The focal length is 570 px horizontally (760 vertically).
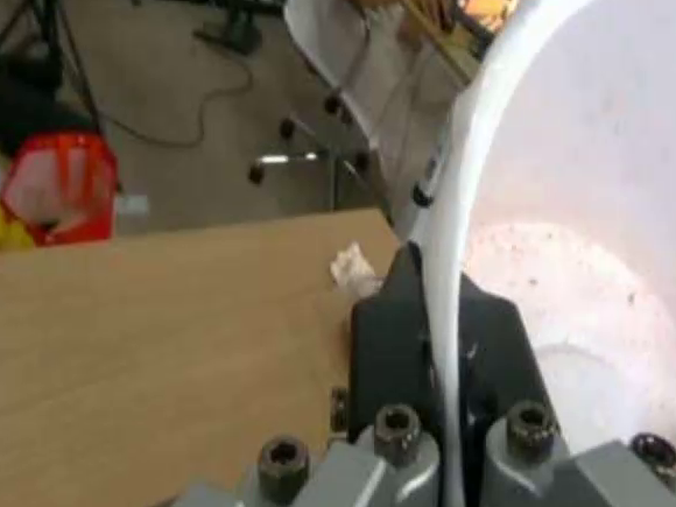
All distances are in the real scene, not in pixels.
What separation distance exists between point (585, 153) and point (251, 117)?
256.4 cm

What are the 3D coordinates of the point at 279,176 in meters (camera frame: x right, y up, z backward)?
(-0.247, 0.244, -2.470)

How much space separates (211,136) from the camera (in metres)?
2.46

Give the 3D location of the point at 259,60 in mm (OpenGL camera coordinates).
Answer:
(-409, 761, -3066)

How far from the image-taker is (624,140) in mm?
194

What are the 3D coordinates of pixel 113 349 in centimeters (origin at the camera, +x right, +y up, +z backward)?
(-22.9, -7.4, -59.3)

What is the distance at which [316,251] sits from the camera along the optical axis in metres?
0.82

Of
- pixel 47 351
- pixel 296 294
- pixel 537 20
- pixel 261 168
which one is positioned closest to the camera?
pixel 537 20

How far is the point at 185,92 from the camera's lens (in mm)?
2608

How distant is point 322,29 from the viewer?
6.709 feet

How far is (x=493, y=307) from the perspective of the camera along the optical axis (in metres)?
0.12

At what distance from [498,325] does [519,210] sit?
97 millimetres

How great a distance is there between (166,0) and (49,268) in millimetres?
2710

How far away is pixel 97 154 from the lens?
5.148 ft

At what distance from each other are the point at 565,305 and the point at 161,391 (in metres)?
0.46

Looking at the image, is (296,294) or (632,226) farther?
(296,294)

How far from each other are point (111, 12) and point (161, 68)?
378 mm

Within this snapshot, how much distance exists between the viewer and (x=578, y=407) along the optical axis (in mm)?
201

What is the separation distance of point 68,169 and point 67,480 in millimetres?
1223

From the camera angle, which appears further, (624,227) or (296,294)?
(296,294)

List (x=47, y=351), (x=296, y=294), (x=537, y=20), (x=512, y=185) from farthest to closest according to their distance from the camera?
(x=296, y=294) → (x=47, y=351) → (x=512, y=185) → (x=537, y=20)

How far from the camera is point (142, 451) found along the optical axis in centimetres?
53.4

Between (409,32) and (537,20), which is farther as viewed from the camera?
(409,32)
